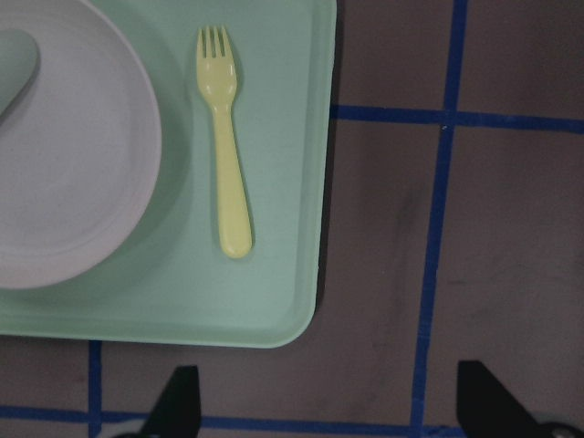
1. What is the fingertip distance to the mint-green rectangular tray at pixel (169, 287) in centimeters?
17.3 centimeters.
